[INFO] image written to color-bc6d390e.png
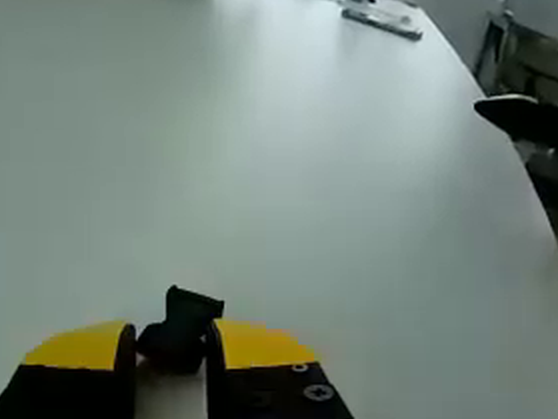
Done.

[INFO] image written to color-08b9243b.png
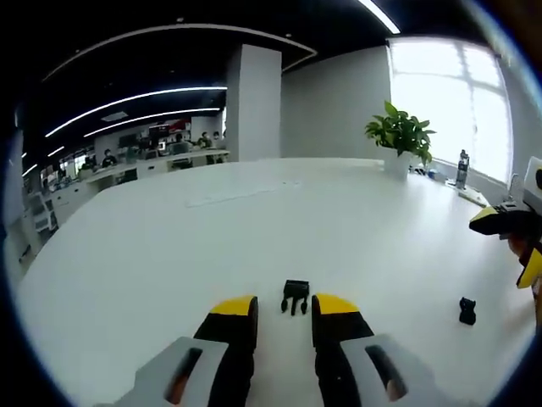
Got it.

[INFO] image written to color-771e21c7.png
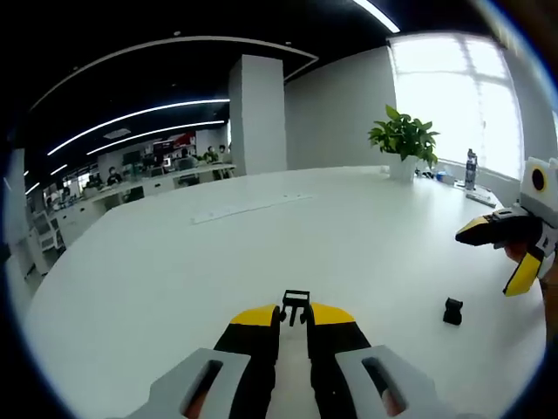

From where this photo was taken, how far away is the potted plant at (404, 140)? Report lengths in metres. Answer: ~0.673 m.
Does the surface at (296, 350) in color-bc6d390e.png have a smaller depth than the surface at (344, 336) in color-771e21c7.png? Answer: No.
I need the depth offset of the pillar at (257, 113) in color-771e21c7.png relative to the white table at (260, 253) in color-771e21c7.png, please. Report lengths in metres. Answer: ~2.241 m.
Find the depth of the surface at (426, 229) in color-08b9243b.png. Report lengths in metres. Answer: ~0.221 m.
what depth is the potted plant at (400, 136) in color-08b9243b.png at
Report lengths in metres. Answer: ~0.639 m.
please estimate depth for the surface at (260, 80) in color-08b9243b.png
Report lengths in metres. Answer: ~2.294 m.
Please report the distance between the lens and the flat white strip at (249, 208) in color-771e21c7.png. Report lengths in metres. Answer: ~0.401 m.
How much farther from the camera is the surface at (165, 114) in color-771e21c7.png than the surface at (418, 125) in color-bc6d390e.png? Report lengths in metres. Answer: 3.047 m.
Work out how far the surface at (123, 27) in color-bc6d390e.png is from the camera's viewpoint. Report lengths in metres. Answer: ~0.410 m.
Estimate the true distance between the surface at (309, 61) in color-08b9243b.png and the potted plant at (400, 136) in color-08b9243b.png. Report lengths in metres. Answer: ~3.116 m.
